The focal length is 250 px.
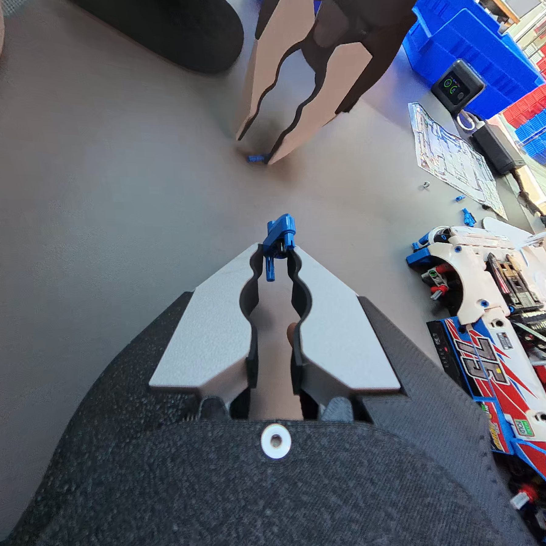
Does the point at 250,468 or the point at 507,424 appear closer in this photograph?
the point at 250,468

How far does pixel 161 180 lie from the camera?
0.17 m

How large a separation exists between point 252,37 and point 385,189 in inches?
9.36

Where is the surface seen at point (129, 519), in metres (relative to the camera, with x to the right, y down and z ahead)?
(-0.023, 0.040, 0.041)

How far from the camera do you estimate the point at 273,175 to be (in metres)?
0.21

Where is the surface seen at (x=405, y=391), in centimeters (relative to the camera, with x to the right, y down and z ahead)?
(3.4, 3.0, 6.3)

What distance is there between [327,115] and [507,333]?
0.705 feet

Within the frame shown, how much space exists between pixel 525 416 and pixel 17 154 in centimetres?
35.9

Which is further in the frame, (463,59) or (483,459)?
(463,59)

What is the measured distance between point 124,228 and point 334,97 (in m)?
0.17

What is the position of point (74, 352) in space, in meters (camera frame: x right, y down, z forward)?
(-0.091, 0.036, 0.116)

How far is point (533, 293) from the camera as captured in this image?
0.22m

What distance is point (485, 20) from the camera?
1.827 ft

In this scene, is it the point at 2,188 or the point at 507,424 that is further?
the point at 507,424

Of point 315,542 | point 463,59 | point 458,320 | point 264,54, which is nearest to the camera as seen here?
point 315,542

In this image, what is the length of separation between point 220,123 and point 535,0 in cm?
412.1

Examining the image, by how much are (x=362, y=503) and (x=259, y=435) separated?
0.069ft

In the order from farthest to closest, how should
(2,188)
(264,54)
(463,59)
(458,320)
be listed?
(463,59) → (458,320) → (264,54) → (2,188)

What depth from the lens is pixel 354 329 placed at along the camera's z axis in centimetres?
7.9

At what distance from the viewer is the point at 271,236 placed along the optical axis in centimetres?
13.1

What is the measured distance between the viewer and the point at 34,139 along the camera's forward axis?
14.4 centimetres

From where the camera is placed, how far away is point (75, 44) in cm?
18.0

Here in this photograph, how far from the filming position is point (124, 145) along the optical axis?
0.17 meters
